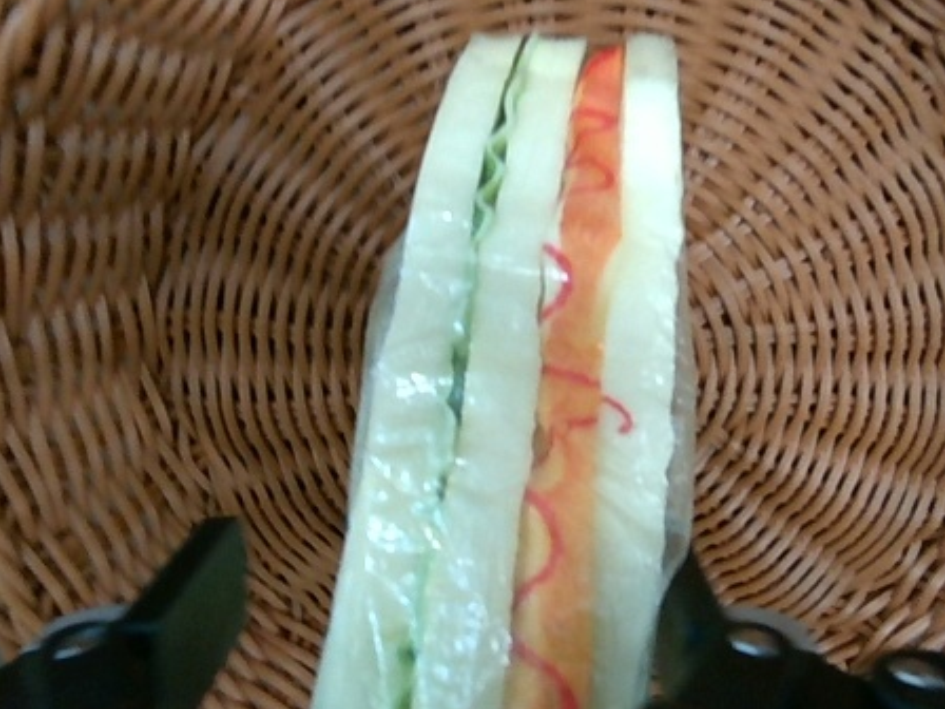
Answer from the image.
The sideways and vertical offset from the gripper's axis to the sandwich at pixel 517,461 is 1 centimetre right and 3 centimetres up.
